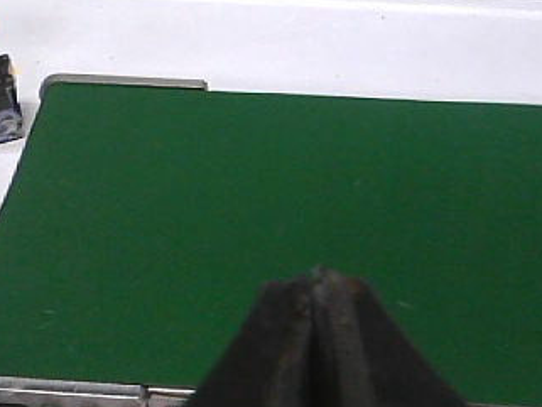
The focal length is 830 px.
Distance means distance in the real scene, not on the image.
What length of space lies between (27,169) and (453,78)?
0.253 m

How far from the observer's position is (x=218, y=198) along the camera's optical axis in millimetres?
354

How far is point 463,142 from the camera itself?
0.368m

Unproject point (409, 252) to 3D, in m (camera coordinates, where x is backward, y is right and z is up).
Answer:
(-0.334, 0.056, -0.020)

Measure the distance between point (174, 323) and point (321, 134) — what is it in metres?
0.111

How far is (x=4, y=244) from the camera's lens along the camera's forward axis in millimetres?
343

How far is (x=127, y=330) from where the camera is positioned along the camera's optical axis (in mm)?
317

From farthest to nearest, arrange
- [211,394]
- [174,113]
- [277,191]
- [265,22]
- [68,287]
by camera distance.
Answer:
[265,22] > [174,113] > [277,191] > [68,287] > [211,394]

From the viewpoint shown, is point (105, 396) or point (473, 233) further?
point (473, 233)

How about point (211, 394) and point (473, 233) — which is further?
point (473, 233)

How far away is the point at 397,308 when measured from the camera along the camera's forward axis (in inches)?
12.58

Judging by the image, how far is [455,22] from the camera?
1.700ft

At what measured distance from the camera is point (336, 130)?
0.374 meters

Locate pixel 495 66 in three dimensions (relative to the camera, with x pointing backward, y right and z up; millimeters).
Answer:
(-492, 136, 83)

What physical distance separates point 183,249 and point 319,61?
20.2 centimetres

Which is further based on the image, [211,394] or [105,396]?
[105,396]

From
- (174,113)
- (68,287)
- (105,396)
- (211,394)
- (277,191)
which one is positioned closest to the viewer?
(211,394)

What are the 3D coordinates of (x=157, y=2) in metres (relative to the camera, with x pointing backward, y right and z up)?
(-0.536, -0.074, 0.131)

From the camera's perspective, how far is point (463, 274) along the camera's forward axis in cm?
32.7

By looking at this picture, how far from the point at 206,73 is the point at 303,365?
0.415 m

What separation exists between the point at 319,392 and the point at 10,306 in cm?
24.7

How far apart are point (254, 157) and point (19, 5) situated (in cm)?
25.2

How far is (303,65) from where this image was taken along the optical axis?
49.7 centimetres
